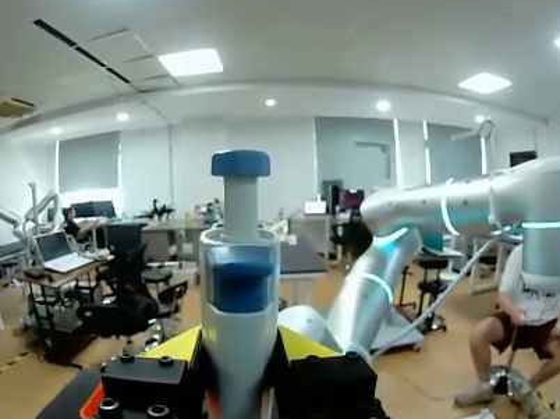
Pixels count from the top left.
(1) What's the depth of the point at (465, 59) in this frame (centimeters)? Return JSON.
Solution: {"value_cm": 245.9}
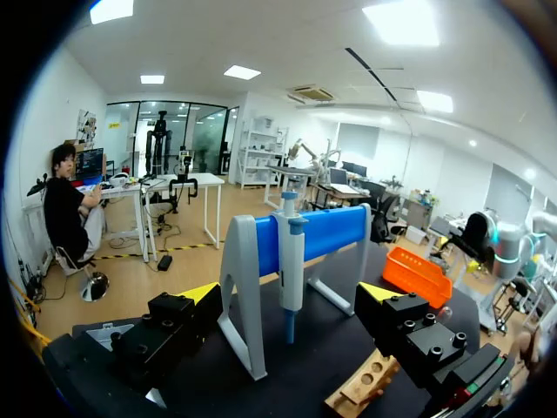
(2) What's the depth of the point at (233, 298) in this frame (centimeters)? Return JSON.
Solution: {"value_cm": 41.0}
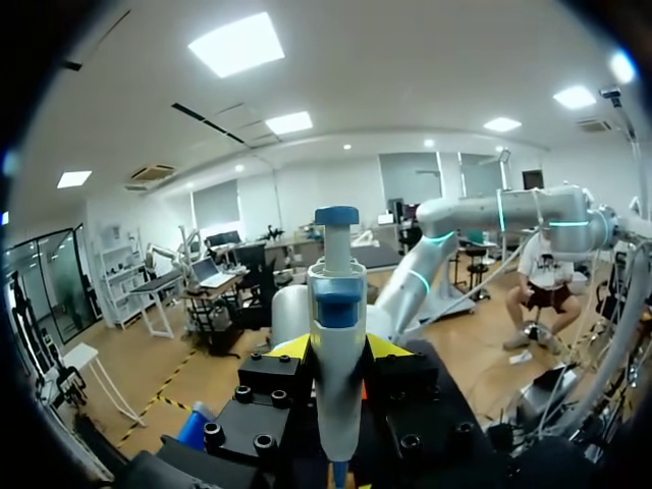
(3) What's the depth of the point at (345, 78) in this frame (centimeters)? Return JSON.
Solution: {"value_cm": 167.9}
